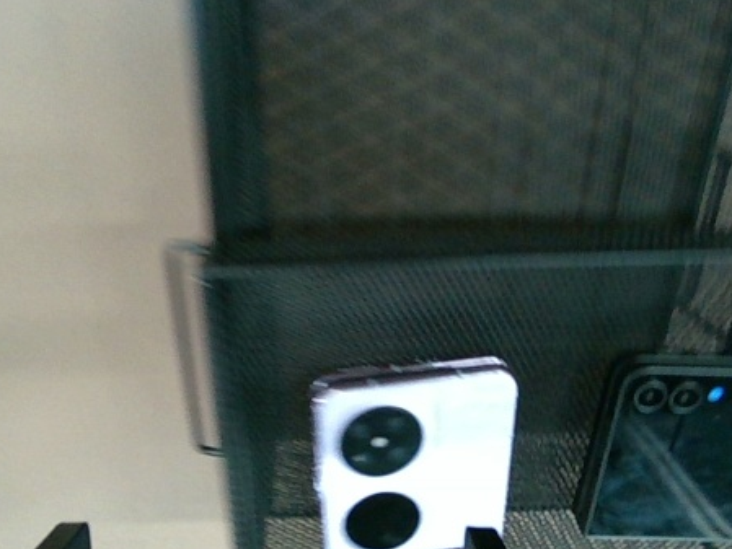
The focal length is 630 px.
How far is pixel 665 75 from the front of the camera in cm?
32.9

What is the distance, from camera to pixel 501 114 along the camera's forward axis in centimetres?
33.1

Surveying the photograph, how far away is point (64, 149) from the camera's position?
321 millimetres

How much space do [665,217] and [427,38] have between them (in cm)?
16.5

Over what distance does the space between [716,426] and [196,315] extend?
0.264 meters

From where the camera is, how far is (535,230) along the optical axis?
357 millimetres

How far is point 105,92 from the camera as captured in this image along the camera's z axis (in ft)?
1.023

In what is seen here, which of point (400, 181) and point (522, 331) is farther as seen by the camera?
point (522, 331)

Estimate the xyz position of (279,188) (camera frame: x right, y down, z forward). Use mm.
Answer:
(-46, -45, 336)

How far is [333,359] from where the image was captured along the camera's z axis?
1.243 feet

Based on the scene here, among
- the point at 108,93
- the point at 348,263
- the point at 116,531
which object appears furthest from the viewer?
the point at 116,531

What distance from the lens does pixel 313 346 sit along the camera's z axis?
37.4 centimetres

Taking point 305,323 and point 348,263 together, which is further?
point 305,323

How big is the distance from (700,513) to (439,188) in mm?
194

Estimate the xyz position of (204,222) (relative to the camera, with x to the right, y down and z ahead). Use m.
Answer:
(-0.088, -0.028, 0.342)

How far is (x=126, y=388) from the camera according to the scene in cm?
37.9

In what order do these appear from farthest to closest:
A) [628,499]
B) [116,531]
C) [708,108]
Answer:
[116,531] > [708,108] > [628,499]

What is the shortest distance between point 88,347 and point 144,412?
0.181 ft

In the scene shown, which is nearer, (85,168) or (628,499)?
(628,499)

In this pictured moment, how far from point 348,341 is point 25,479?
24.1 centimetres

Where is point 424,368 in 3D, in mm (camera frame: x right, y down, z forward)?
(21, 34, 227)

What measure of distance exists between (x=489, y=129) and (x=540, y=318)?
0.117m

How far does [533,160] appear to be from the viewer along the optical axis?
341 millimetres
